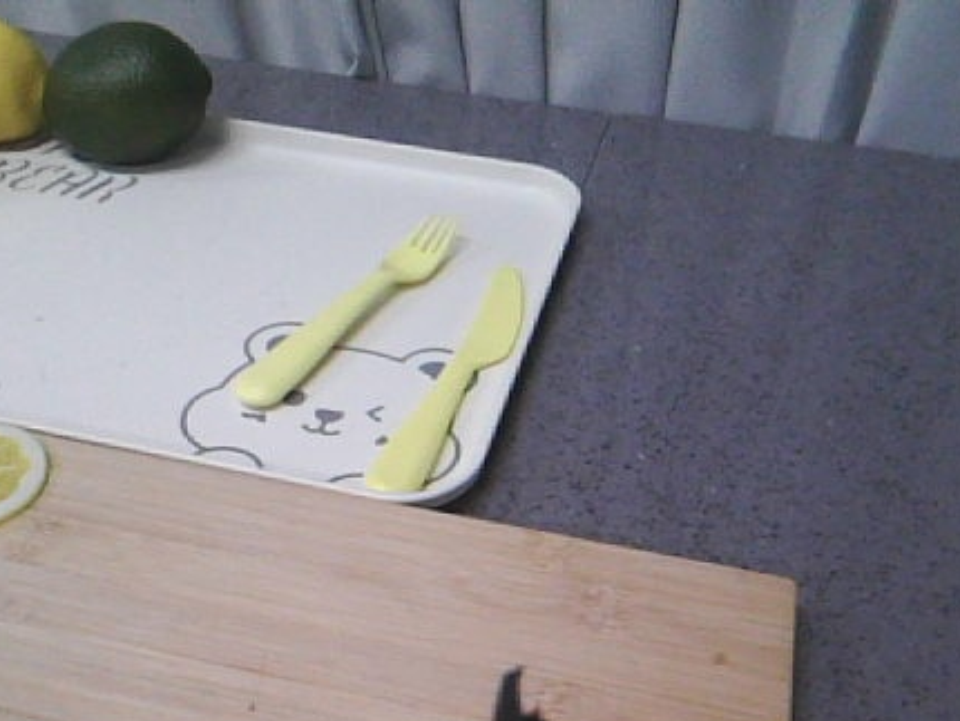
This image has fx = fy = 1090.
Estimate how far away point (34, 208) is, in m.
0.558
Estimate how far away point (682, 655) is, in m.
0.347
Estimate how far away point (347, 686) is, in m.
0.338
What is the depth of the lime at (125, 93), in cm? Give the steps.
Real span ~ 8.0 cm
Edge pixels: (45, 93), (208, 93)
Span in the image = 208 - 45 = 163 px
Depth = focal length * real span / span in the image = 1090 * 8.0 / 163 = 53.5 cm
